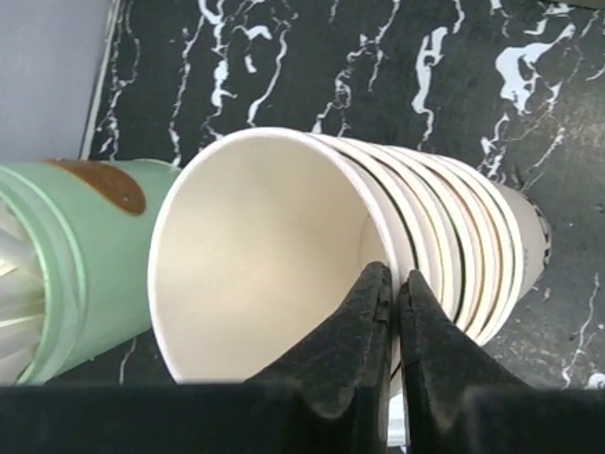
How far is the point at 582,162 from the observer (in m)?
0.326

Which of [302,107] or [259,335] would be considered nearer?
[259,335]

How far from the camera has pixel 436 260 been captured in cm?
15.7

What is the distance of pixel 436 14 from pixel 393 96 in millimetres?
54

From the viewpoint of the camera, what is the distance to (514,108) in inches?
13.19

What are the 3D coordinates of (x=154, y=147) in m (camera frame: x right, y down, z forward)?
(-0.094, -0.052, 0.410)

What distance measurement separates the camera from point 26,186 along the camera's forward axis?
273 mm

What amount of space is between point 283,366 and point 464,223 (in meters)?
0.111

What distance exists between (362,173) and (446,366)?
3.20 inches

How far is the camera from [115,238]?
30.2 centimetres

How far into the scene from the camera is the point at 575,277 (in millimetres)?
335

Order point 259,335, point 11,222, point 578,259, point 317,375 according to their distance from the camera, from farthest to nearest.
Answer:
point 578,259 → point 11,222 → point 259,335 → point 317,375

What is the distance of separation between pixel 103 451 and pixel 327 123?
0.347m

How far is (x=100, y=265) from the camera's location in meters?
0.288

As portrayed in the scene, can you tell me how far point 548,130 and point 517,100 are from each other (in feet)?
0.085

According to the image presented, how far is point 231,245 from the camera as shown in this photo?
19.9 cm

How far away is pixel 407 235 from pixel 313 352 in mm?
68

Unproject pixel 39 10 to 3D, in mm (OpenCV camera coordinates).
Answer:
(-160, -135, 396)

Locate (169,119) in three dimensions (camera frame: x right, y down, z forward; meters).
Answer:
(-0.083, -0.070, 0.404)

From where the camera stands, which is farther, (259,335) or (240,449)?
(259,335)

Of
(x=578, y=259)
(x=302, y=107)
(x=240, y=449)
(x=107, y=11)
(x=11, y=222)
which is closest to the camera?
(x=240, y=449)

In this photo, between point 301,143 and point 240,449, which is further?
point 301,143

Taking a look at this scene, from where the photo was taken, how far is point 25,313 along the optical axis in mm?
245
